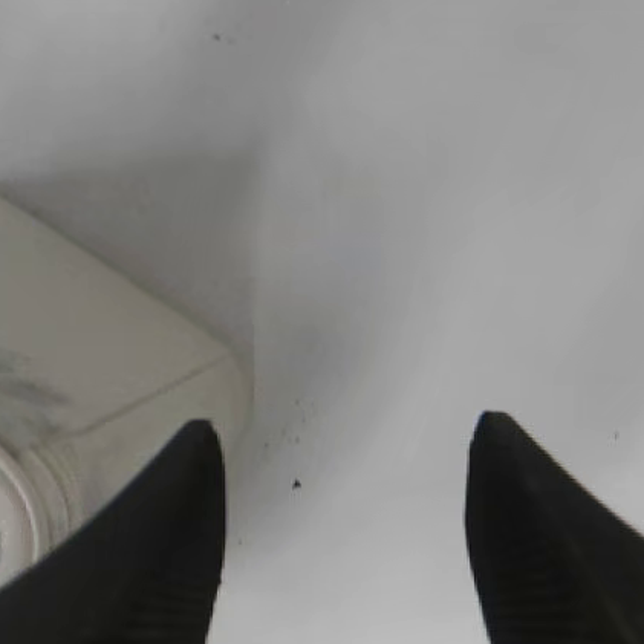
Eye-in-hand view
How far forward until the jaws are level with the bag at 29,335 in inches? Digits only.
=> 4.3
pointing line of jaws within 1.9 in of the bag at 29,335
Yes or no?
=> No
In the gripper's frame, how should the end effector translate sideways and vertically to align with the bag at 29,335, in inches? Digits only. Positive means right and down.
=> -3.7, 1.0
